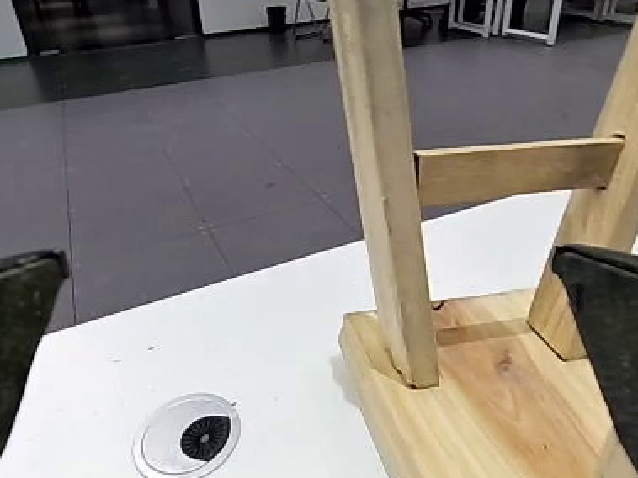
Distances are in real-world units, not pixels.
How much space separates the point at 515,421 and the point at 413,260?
0.344ft

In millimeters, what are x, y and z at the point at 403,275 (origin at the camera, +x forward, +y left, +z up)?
(264, -44, -19)

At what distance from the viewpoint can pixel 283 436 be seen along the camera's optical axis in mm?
294

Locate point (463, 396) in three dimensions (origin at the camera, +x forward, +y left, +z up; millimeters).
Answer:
(286, -83, -90)

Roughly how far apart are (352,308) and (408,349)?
11.1 cm

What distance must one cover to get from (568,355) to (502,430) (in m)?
0.075

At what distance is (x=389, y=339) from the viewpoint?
29.9 cm

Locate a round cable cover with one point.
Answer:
(186, 436)

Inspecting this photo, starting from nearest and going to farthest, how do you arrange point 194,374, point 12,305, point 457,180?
point 12,305
point 457,180
point 194,374

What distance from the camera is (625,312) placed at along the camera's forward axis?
7.4cm

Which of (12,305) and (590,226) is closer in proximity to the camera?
(12,305)

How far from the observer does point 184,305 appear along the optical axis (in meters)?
0.408

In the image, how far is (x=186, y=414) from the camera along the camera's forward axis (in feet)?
1.034

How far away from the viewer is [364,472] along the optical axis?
27.0 centimetres

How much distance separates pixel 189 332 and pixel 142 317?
4.5 cm

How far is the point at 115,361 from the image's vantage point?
360 millimetres

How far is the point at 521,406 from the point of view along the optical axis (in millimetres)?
278
